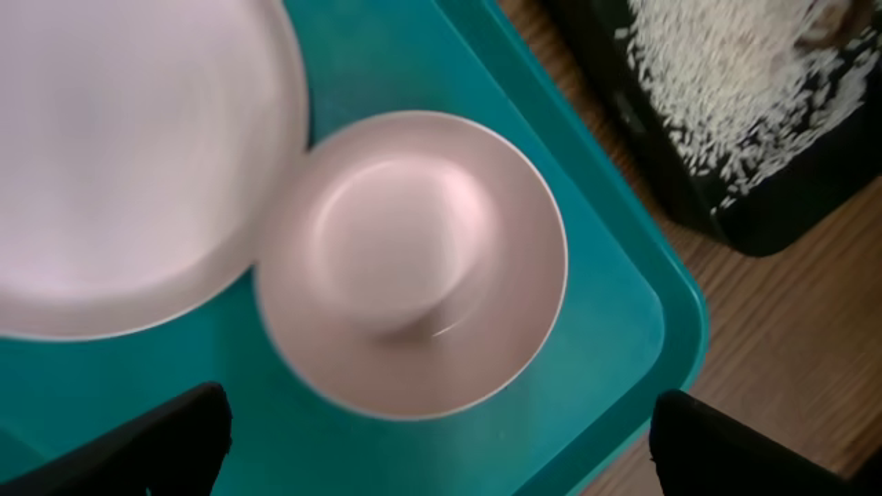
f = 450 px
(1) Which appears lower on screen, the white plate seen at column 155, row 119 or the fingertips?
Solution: the fingertips
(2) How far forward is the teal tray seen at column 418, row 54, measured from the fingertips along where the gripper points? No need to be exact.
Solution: 152 mm
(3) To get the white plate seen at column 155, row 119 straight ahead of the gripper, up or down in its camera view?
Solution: up
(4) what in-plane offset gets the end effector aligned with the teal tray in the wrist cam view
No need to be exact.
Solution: 11 mm to the left; 62 mm up
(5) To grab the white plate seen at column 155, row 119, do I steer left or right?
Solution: left
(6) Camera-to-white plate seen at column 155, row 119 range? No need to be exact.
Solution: 187 mm
